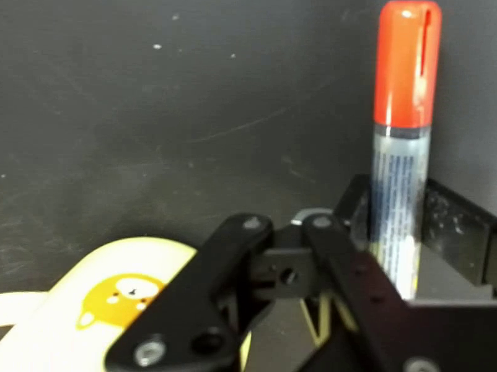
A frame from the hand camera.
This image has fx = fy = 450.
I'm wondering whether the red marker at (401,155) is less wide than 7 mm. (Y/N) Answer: N
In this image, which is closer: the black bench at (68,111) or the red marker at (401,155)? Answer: the red marker
